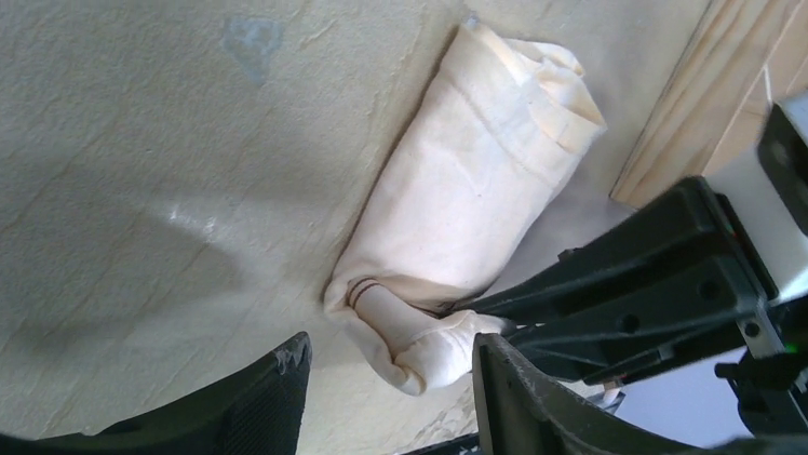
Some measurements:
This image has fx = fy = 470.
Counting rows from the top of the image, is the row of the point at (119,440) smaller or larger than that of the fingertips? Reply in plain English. The row number is larger for the point at (119,440).
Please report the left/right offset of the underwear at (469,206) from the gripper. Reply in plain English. Lining my fingers up with the underwear at (469,206) takes a sideways move of 26 mm right.
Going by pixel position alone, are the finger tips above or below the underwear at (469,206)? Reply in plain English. The finger tips appear below the underwear at (469,206) in the image.
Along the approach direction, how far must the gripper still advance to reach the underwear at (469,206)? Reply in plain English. The remaining forward travel before the fingers are even with the underwear at (469,206) is 67 mm.
